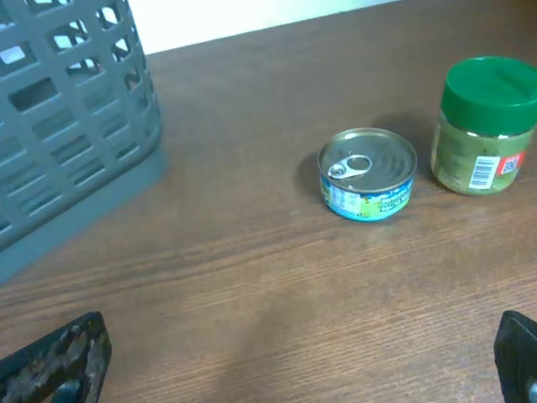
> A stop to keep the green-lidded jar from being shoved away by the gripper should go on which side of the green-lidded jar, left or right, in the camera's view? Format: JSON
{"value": "right"}
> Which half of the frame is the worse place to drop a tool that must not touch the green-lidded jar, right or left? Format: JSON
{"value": "right"}
